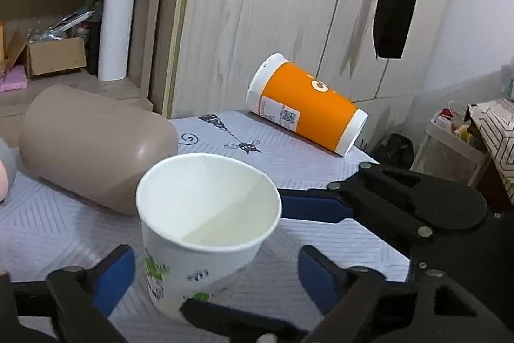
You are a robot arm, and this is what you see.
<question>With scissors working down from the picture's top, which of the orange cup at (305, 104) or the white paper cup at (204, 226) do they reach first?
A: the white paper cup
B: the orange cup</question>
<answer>B</answer>
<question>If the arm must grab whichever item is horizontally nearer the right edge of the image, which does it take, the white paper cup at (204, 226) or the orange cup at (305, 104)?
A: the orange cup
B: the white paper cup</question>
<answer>A</answer>
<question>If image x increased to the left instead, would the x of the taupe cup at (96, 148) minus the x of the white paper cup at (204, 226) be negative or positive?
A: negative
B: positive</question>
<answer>B</answer>
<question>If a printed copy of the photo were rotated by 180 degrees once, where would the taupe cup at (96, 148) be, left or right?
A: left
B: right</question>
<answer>B</answer>
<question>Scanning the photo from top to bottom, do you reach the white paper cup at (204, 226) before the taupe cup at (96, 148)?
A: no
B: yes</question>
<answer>A</answer>
